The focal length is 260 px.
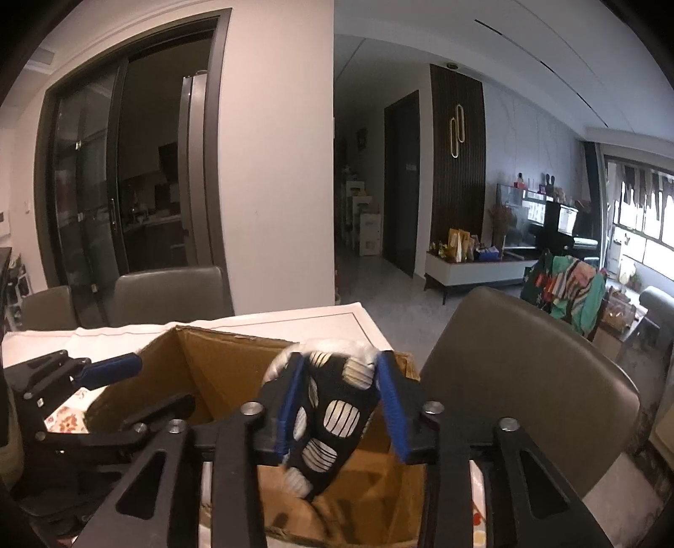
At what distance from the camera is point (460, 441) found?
0.06 metres

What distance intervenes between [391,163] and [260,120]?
89.68 inches

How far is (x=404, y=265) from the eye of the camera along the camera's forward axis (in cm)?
299.1

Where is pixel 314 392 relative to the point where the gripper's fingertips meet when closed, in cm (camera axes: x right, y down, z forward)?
(-1.3, 1.1, -1.3)

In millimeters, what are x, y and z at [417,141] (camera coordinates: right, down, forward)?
(784, -1528, 2255)

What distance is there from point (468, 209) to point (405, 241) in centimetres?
84.4

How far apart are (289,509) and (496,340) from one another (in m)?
0.34

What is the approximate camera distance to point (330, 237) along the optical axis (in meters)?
1.35

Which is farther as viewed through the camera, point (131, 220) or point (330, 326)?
point (131, 220)

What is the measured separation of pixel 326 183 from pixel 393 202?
79.76 inches

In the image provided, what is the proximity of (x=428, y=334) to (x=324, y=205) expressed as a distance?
1.14 meters

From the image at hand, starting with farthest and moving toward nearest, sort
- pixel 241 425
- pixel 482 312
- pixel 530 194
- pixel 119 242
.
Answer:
pixel 530 194, pixel 119 242, pixel 482 312, pixel 241 425

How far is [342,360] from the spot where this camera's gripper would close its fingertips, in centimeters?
1.8

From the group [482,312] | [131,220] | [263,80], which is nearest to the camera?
[482,312]

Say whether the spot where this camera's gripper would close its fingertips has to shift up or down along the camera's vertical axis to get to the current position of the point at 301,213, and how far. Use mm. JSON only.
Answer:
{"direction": "up", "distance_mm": 428}

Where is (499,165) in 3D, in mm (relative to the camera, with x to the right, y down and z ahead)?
(1692, -1335, 2155)

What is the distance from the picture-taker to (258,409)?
7.6 centimetres

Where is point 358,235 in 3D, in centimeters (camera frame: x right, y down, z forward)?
(23.6, -75.2, 344.3)

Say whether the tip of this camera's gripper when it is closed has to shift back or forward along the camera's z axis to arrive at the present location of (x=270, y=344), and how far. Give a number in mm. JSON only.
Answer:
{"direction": "forward", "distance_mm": 77}

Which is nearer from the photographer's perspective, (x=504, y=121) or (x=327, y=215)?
(x=327, y=215)

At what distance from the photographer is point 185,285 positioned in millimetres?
539

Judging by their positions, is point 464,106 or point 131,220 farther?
point 131,220

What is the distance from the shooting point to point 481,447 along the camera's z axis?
0.06 meters

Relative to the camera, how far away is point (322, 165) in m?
1.19

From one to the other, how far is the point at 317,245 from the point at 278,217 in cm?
25.3

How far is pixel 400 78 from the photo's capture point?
2072 millimetres

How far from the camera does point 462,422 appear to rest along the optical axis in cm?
7.3
